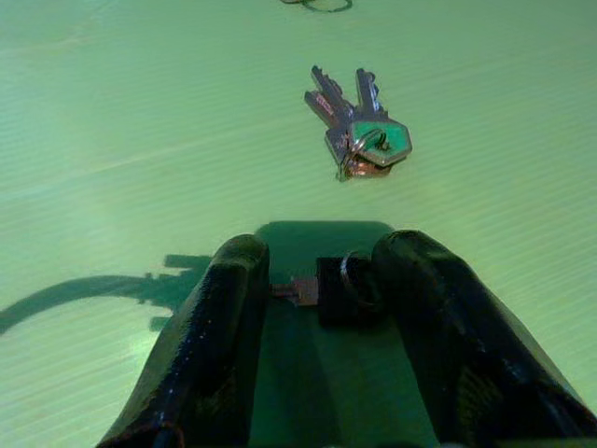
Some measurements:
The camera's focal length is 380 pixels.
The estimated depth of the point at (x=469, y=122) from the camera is 15 centimeters.
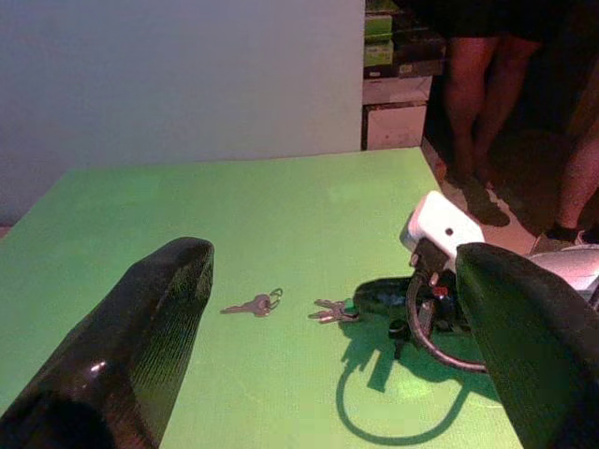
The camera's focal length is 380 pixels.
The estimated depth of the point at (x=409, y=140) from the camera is 106 centimeters.
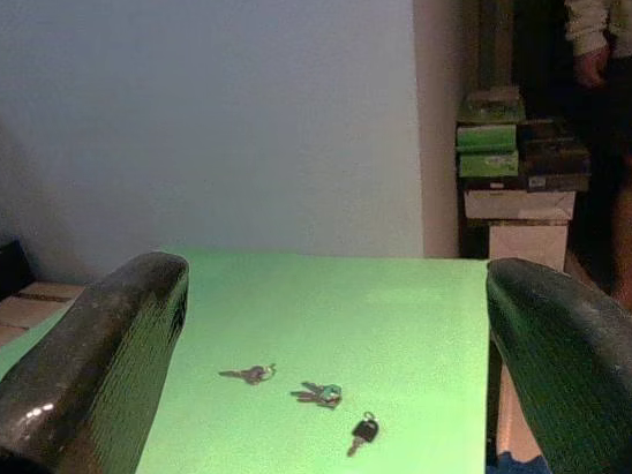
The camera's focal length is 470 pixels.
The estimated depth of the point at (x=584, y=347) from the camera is 7 centimeters.
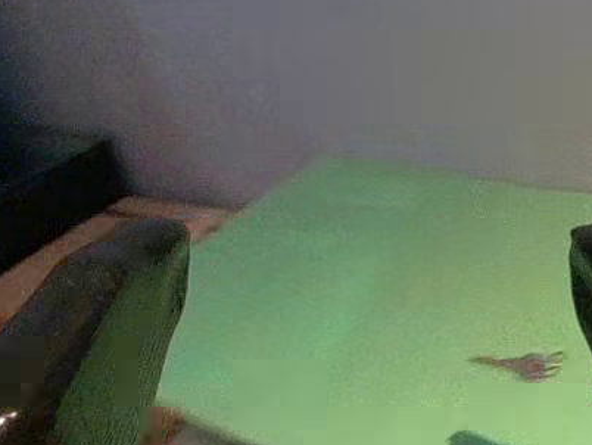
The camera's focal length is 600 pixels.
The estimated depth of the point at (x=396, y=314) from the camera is 48 centimeters.
